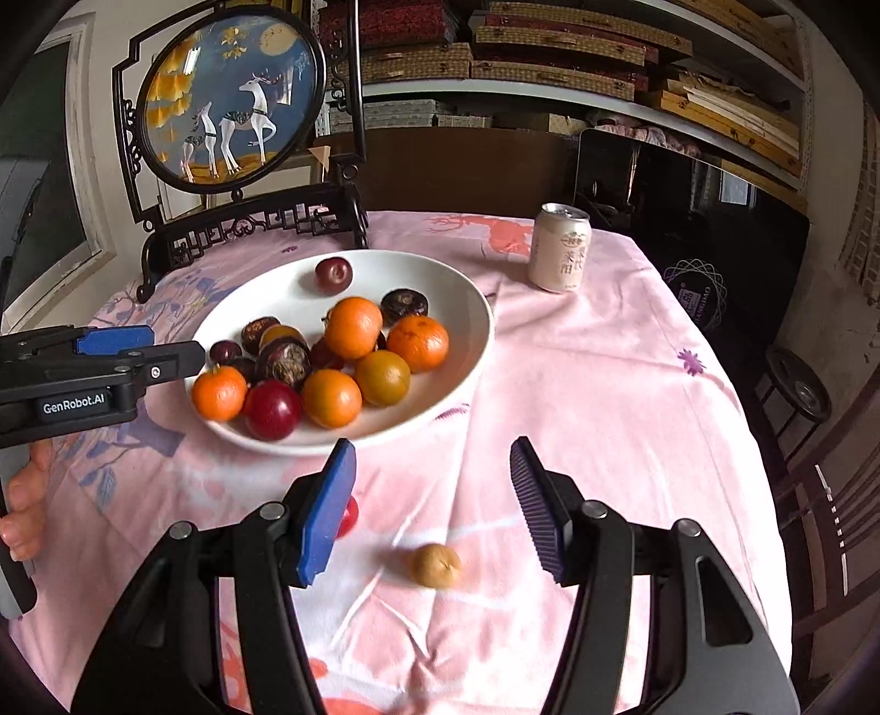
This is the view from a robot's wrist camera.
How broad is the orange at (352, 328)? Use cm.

3.6cm

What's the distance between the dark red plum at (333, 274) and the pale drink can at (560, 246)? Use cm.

23.2cm

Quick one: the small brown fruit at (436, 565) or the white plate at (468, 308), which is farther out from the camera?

the white plate

